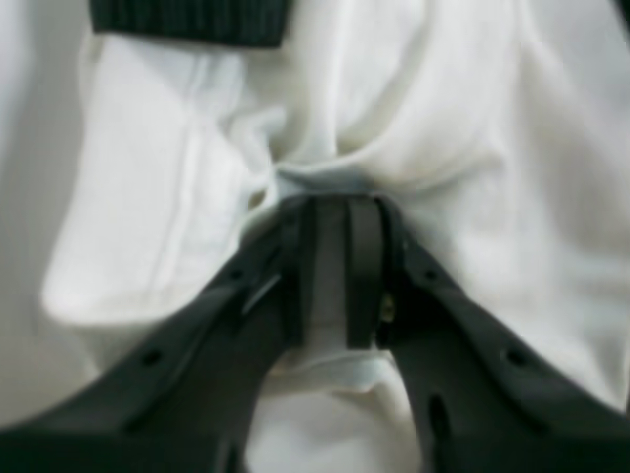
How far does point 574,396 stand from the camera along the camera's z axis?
0.052 metres

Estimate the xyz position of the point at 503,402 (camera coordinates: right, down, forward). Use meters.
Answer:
(0.029, 0.025, 0.052)

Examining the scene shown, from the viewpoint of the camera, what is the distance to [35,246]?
97 mm

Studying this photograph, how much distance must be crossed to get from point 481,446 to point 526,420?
12 mm

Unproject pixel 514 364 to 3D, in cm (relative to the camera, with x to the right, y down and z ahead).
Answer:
(3.5, 2.3, 6.0)

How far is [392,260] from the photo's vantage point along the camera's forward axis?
3.54 inches

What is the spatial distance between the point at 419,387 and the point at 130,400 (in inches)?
2.37

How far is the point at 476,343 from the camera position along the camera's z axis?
0.063m

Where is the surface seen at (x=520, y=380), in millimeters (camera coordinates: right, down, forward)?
(33, 23, 55)

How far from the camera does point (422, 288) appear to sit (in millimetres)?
78

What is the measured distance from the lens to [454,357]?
0.067 meters

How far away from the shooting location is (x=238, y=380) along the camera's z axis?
7.9 cm

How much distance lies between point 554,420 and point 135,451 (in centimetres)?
5.4

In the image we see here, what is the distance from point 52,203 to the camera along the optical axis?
9.7cm

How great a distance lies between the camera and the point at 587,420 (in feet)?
0.153
